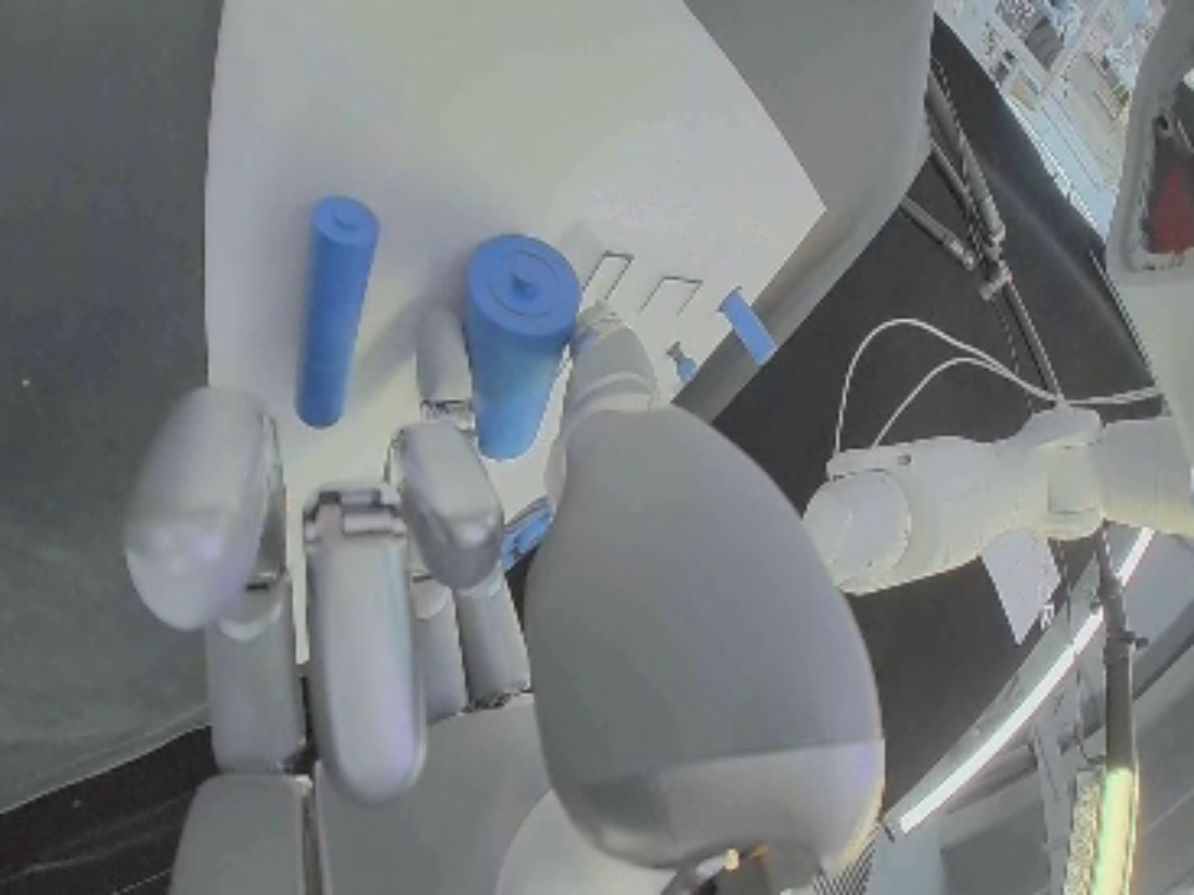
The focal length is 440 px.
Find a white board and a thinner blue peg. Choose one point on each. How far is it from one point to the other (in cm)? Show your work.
White board: at (528, 27), depth ≈ 7.6 cm
Thinner blue peg: at (333, 304), depth ≈ 8.3 cm
Offset in the image plane ≈ 6.2 cm
Depth offset = 8.3 - 7.6 = 0.7 cm
Straight-line distance = sqrt(offset in the image plane^2 + depth offset^2) = sqrt(6.2^2 + 0.7^2) = 6.2 cm
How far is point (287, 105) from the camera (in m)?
0.06
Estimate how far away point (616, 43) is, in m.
0.09
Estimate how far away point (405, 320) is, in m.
0.12
